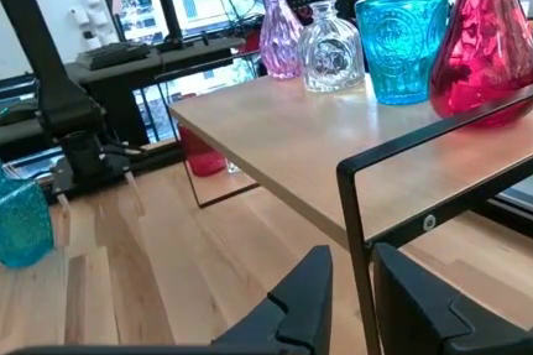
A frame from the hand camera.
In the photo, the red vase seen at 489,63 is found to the right of the gripper.
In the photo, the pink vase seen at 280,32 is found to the left of the gripper.
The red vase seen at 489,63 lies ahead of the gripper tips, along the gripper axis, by 14.4 centimetres.
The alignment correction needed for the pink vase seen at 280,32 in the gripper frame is 5.2 centimetres left and 6.5 centimetres up.
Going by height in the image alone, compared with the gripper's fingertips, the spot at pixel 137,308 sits lower.
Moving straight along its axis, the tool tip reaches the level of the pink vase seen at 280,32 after 40.9 centimetres.
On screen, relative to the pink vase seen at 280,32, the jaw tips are lower.
